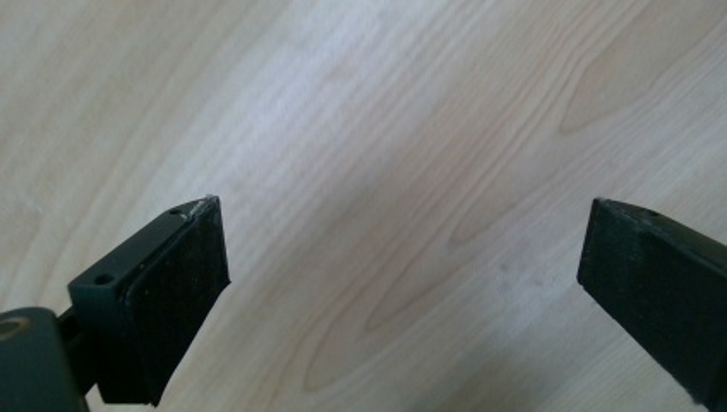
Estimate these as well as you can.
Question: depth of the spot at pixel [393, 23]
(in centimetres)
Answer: 13.9 centimetres

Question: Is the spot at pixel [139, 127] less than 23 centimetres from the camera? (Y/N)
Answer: Y

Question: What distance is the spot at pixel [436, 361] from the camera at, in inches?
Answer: 6.2 inches

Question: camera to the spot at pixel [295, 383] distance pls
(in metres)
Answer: 0.162 metres

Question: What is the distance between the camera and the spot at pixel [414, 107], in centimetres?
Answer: 14.3 centimetres

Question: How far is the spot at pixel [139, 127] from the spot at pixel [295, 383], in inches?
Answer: 4.9 inches

